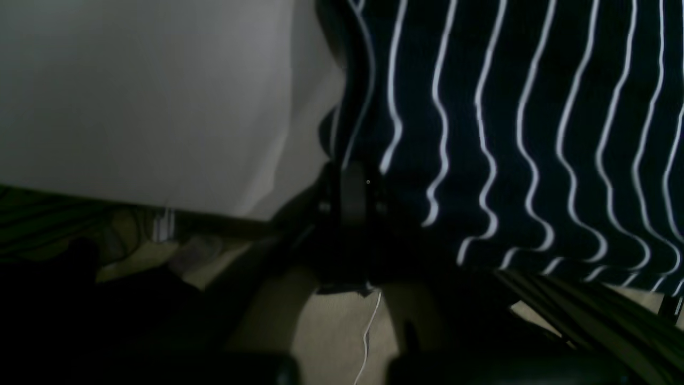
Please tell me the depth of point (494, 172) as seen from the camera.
6.7in
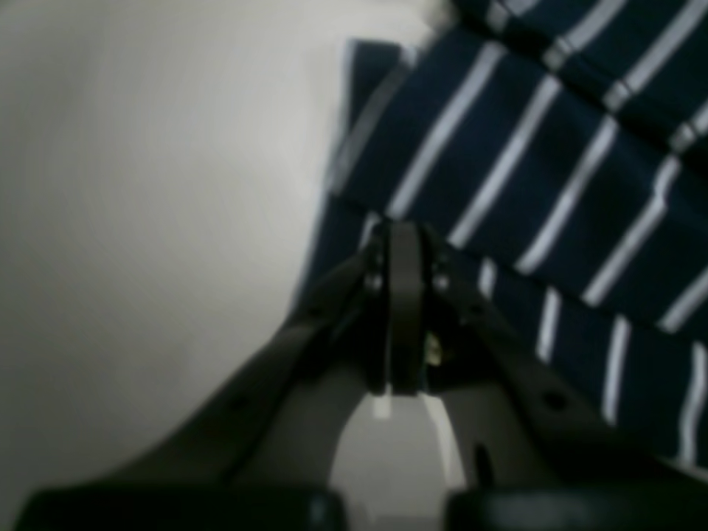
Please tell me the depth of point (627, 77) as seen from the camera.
5.6in
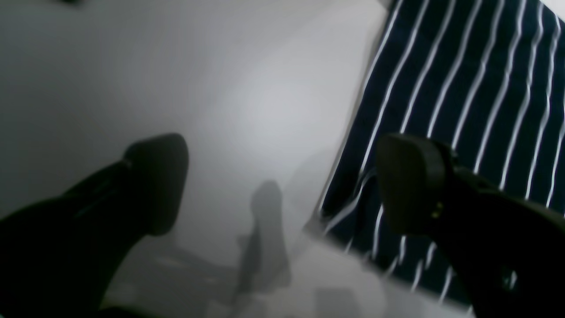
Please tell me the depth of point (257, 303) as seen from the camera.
9.1in
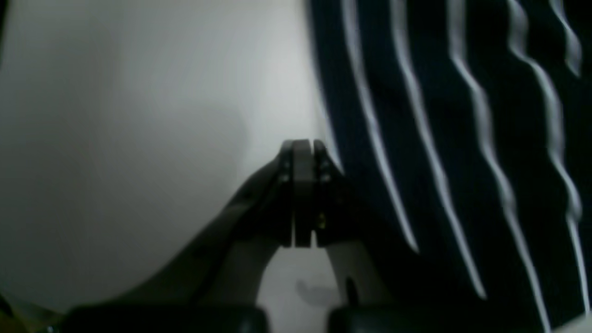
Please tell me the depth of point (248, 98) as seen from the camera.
6.3in
